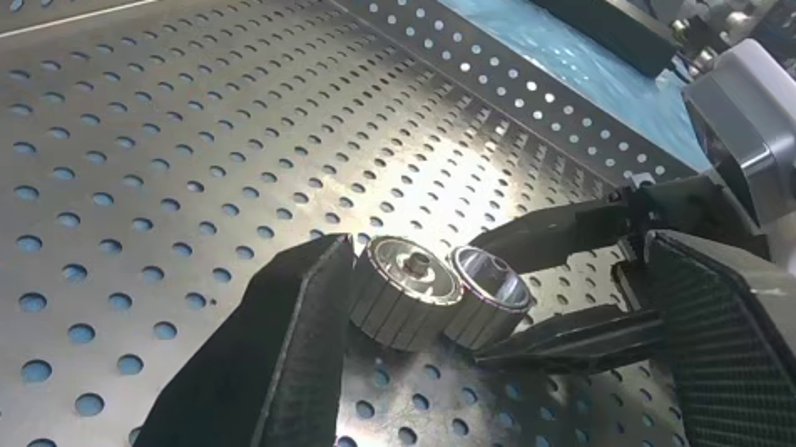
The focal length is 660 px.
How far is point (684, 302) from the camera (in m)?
0.094
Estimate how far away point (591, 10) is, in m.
0.758
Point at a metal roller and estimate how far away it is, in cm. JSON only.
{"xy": [407, 293], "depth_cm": 21.0}
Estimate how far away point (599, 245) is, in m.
0.267
